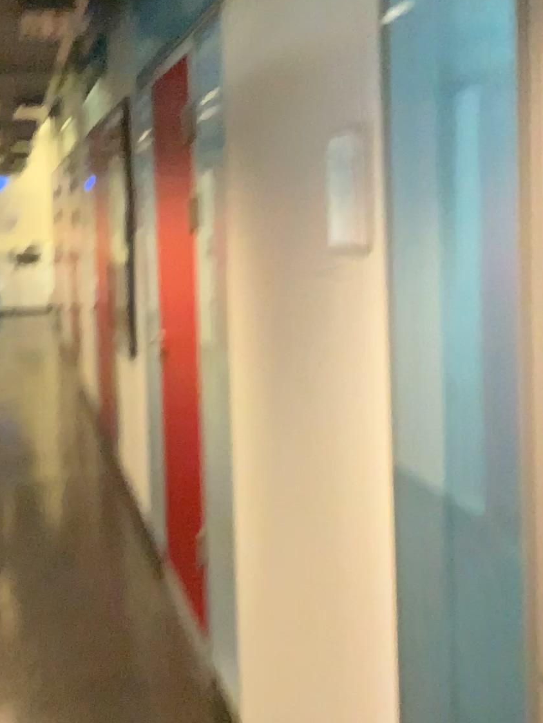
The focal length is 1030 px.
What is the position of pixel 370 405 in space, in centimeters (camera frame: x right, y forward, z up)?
(17, 180, -7)

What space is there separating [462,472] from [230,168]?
55.9 inches

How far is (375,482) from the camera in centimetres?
180

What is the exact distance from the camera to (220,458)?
3.21m

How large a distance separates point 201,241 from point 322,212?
146 cm

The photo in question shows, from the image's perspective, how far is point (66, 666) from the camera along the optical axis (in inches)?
144

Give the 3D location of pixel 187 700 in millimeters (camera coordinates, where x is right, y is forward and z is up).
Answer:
(-267, 3373, -1061)

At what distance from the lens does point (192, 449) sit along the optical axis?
3.85 metres

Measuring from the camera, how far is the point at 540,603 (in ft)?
4.26

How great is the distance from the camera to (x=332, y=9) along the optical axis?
1.88 metres

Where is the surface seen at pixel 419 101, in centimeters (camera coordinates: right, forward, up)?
(24, 164, 42)

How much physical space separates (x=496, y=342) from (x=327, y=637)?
81cm

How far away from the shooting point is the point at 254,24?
8.19 feet

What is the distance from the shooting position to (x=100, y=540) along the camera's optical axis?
16.3 ft

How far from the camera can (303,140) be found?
211cm
